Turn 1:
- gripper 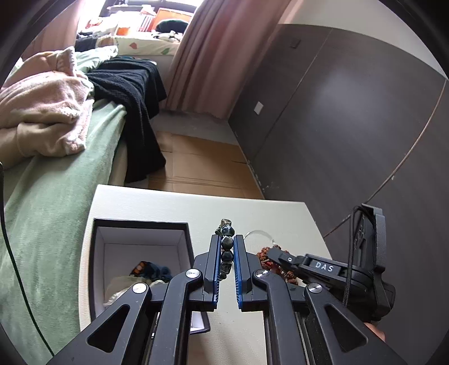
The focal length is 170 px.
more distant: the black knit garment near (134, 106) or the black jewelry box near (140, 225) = black knit garment
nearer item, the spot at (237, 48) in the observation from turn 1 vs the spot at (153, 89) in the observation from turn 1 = spot at (153, 89) in the observation from turn 1
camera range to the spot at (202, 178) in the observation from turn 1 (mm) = 990
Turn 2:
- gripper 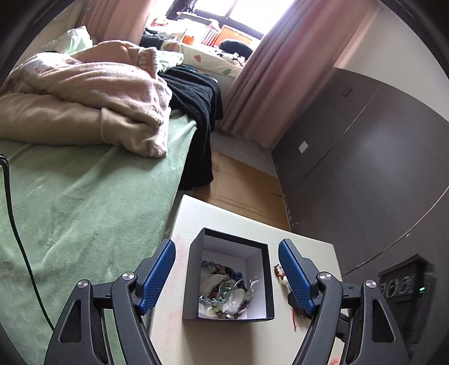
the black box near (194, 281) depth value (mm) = 183
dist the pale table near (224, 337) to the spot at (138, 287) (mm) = 192
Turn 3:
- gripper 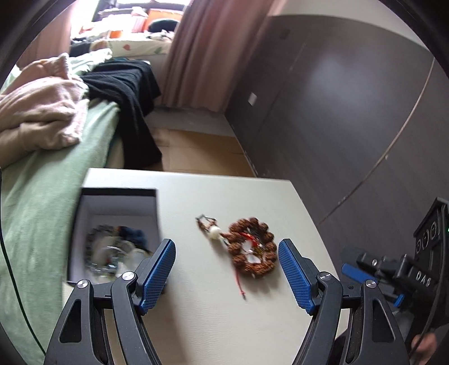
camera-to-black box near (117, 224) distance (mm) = 201
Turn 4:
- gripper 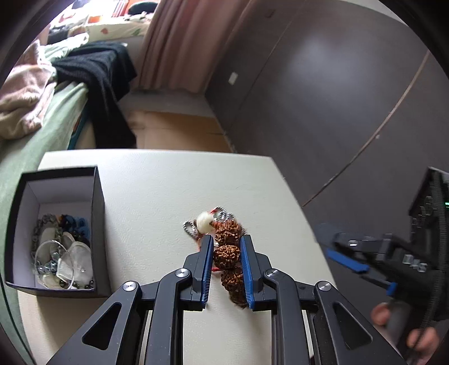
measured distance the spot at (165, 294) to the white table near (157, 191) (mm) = 169
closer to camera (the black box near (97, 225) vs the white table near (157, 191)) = black box
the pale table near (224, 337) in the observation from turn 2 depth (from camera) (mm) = 178
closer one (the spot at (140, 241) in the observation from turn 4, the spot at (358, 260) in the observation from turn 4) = spot at (358, 260) in the observation from turn 4
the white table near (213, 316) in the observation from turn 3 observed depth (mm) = 171
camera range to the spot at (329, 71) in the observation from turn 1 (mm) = 607
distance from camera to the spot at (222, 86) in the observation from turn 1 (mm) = 1291
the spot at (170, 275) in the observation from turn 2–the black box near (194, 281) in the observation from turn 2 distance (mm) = 47
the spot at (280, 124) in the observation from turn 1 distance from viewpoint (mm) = 978
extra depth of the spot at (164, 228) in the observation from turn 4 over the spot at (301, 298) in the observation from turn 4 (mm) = 123
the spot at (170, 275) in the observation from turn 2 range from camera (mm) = 209
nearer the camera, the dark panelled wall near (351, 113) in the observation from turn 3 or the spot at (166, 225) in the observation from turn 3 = spot at (166, 225) in the observation from turn 3
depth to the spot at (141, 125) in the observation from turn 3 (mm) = 637
